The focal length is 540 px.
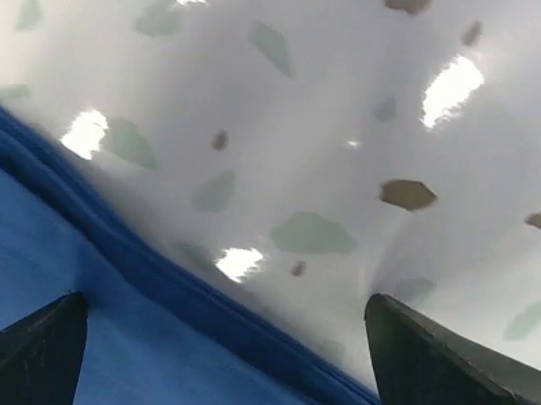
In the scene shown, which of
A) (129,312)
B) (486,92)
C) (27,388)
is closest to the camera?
(27,388)

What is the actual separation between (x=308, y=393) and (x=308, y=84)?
3.68 inches

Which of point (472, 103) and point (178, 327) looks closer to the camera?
point (472, 103)

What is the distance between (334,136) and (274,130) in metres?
0.014

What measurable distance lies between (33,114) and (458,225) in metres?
0.111

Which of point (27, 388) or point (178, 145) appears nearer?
point (27, 388)

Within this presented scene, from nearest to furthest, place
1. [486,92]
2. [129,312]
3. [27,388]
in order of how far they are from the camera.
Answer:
1. [27,388]
2. [486,92]
3. [129,312]

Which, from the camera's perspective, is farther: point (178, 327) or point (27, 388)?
point (178, 327)

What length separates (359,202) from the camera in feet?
0.452

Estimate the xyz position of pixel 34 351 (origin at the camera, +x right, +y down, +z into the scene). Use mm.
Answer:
(-48, 31, 104)

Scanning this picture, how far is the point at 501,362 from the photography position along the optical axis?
0.095 meters

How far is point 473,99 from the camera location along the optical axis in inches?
5.00

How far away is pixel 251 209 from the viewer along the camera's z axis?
13.9 centimetres

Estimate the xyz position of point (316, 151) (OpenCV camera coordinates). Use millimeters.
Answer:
(11, -12, 132)

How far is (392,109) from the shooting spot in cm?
12.8

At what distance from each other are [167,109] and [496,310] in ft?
0.345

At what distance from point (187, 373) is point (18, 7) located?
108mm

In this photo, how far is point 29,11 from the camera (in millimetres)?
119

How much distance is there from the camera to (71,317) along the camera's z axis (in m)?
0.129

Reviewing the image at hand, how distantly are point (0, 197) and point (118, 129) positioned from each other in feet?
0.126

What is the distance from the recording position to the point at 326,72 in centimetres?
12.4

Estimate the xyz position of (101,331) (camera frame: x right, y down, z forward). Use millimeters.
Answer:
(-50, 38, 152)

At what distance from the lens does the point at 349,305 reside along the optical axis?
0.151 meters
